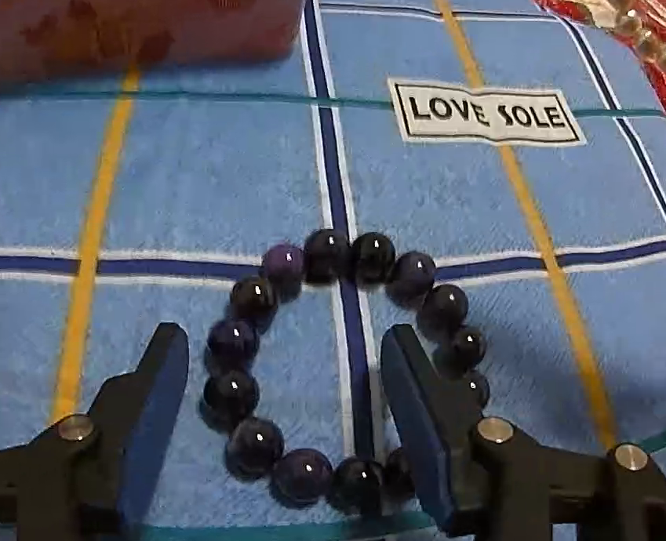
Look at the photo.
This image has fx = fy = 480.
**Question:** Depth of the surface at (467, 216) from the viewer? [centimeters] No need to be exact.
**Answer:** 18

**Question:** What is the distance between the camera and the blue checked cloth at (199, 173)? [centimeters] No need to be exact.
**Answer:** 16

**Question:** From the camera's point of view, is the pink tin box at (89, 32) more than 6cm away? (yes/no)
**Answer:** yes

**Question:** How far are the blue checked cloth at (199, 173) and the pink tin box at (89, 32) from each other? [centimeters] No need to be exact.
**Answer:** 8

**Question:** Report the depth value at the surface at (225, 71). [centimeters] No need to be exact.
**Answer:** 19

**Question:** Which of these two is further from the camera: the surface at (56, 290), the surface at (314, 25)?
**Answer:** surface at (314, 25)

